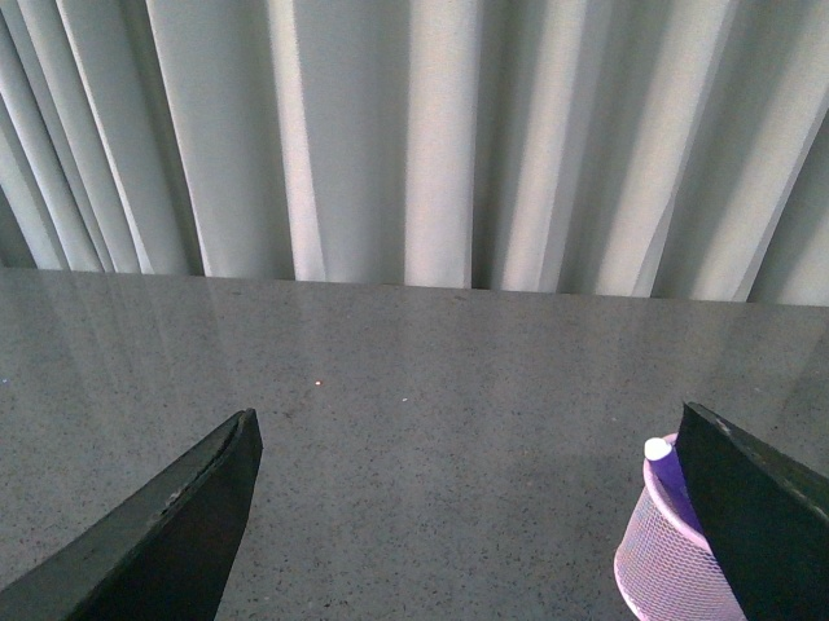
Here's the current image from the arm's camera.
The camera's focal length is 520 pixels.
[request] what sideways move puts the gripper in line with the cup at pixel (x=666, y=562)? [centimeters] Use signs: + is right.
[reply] 13.0
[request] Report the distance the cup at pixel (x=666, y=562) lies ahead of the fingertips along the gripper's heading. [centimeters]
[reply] 9.9
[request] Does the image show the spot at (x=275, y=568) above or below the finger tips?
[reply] below
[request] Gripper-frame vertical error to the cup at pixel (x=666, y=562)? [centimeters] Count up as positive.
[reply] -18.8
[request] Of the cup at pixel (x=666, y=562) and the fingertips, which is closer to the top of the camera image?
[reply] the fingertips
